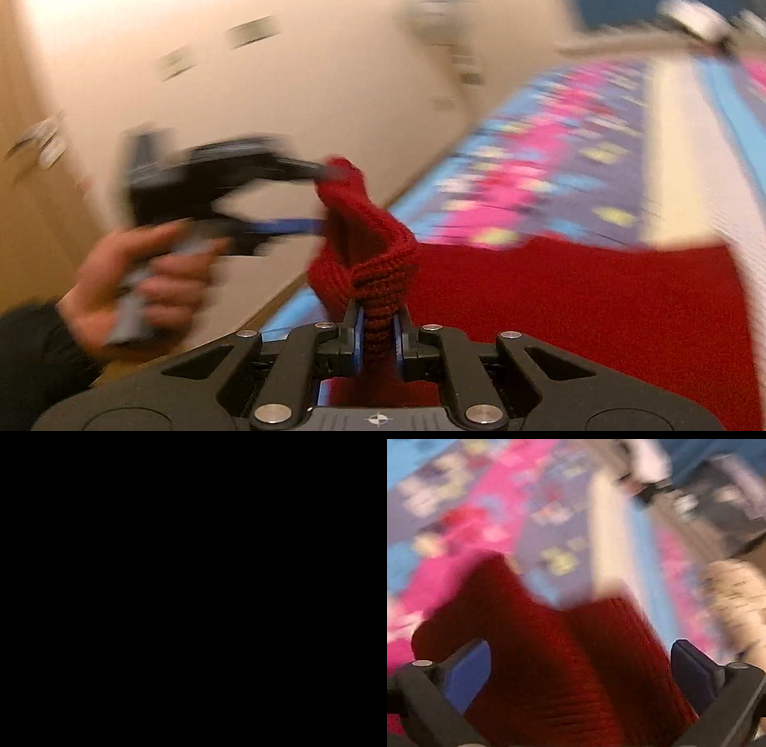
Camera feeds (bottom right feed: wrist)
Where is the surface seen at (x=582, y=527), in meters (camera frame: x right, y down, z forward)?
(0.014, -0.168, 0.953)

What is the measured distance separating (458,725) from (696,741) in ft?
0.16

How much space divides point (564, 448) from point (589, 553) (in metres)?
0.67

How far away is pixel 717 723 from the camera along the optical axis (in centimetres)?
7.2

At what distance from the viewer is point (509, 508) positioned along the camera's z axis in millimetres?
716

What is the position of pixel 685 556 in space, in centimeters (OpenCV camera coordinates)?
(56.1, -18.0, 184.9)

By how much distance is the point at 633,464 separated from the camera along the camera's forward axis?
2.09m

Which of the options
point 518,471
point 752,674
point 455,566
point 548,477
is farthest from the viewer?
point 548,477

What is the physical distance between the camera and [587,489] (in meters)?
1.23

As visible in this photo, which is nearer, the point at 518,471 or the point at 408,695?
the point at 408,695

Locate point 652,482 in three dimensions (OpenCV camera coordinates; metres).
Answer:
(0.454, -0.651, 2.105)

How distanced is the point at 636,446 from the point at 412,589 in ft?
6.53

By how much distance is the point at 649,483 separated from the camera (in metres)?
2.11

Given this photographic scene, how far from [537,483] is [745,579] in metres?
1.07

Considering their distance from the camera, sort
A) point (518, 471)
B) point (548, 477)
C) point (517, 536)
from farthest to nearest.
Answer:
point (548, 477) → point (518, 471) → point (517, 536)

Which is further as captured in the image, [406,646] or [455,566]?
[455,566]

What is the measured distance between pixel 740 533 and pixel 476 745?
2.66 metres

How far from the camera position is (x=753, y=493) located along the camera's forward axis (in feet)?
7.43

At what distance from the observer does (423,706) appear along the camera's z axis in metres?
0.08

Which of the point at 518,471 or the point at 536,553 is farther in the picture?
the point at 518,471

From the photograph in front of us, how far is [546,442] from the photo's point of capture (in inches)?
47.86

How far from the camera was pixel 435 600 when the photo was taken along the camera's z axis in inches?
16.22

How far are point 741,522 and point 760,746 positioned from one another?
2.60 meters
